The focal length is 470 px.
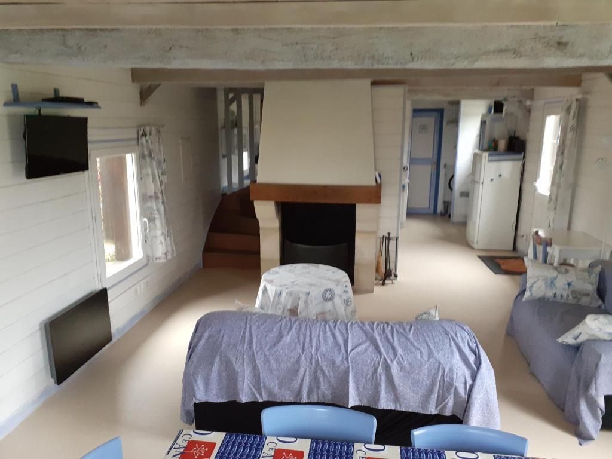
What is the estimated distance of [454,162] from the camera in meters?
9.27

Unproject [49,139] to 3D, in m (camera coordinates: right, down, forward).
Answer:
(-1.71, -0.60, 3.10)

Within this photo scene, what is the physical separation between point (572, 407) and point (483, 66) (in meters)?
2.30

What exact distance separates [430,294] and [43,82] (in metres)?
4.23

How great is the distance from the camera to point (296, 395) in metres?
2.57

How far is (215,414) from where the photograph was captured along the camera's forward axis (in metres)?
2.73

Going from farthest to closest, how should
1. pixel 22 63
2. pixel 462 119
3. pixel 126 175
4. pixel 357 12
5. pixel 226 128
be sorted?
pixel 462 119, pixel 226 128, pixel 126 175, pixel 22 63, pixel 357 12

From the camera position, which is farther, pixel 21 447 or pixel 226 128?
pixel 226 128

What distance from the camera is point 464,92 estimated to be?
673 cm

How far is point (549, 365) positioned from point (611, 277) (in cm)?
91

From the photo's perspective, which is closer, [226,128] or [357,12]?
[357,12]

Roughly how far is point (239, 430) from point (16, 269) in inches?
69.0

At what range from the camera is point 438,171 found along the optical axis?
9430mm

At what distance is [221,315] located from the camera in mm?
2711

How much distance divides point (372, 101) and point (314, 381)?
141 inches

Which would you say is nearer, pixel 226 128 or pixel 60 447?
pixel 60 447

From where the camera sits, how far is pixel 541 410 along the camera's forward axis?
10.5ft

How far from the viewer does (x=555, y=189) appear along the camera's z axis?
5258 millimetres

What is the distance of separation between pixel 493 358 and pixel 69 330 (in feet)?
11.0

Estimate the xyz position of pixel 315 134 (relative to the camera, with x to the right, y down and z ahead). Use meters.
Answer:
(0.11, -1.03, 5.04)

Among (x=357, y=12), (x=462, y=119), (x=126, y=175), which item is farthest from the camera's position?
(x=462, y=119)

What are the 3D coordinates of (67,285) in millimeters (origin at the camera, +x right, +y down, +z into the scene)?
(-1797, 421, 3512)

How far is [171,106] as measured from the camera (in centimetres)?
536
